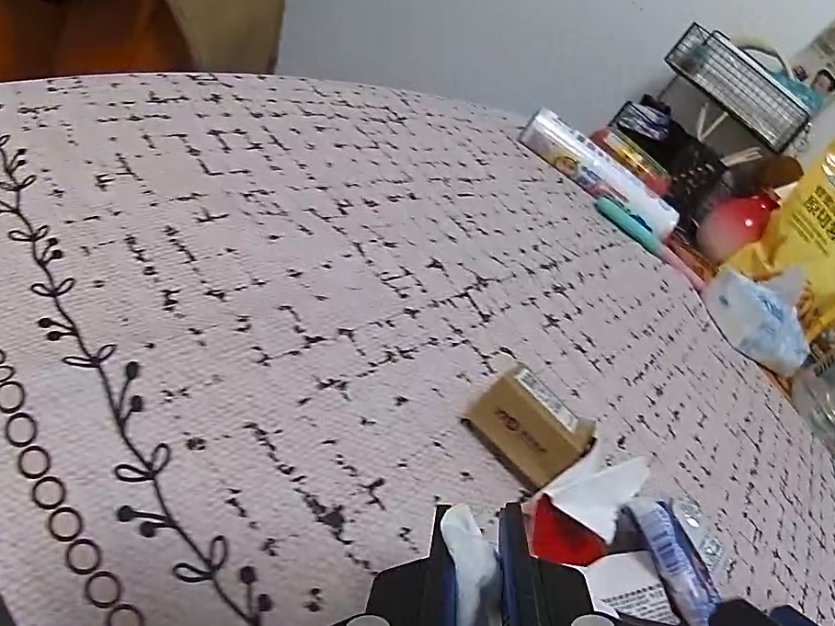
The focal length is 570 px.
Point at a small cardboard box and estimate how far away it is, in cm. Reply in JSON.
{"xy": [521, 418], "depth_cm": 23.4}
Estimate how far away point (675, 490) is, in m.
0.32
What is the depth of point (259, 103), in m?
0.33
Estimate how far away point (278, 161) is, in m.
0.30
